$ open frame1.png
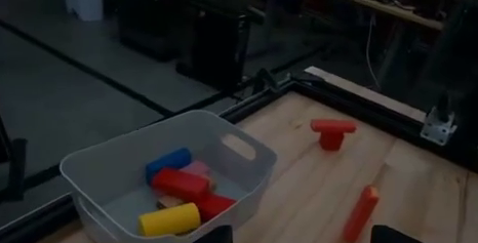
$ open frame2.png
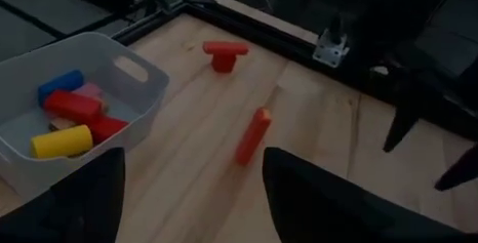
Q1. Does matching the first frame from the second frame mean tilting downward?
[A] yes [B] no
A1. B

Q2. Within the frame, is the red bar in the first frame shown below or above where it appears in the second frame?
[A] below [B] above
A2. A

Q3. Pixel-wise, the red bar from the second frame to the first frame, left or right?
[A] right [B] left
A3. A

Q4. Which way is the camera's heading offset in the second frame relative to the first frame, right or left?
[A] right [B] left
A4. A

